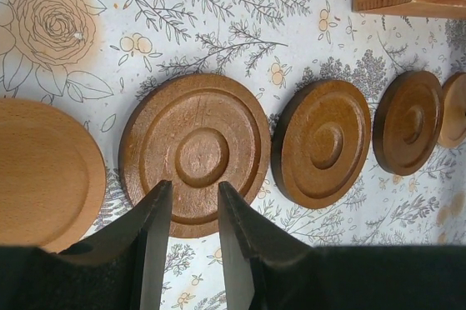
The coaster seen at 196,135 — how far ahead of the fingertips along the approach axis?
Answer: 5.7 cm from the fingertips.
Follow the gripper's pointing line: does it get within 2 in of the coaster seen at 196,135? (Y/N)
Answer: Y
